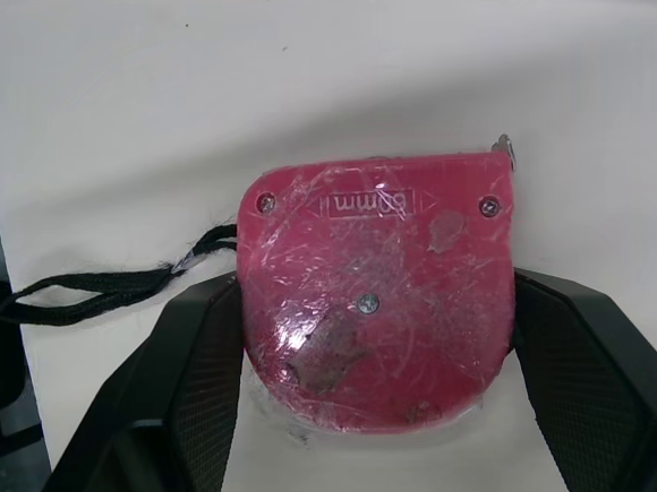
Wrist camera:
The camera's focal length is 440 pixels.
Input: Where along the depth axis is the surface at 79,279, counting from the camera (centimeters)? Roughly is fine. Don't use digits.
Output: Twelve centimetres
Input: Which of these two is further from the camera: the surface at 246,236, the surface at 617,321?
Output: The surface at 246,236
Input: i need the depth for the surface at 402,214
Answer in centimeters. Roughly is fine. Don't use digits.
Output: Nine centimetres
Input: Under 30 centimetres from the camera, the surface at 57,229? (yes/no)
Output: Yes
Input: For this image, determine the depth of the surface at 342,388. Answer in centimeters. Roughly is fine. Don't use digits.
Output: Nine centimetres
